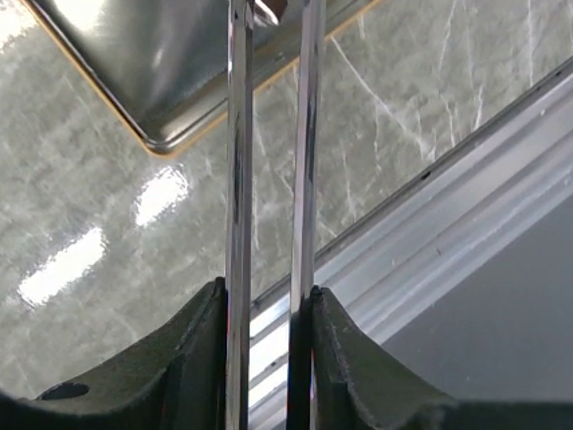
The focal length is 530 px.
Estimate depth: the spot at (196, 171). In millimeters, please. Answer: Somewhere near 337 mm.
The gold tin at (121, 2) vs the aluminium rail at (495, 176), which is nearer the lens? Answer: The gold tin, by the look of it.
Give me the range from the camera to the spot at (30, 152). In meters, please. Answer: Around 0.306 m.
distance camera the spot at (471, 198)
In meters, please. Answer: The camera is 0.402 m from the spot at (471, 198).
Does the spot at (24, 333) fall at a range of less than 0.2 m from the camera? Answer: no
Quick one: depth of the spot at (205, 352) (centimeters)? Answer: Its depth is about 10.2 cm.
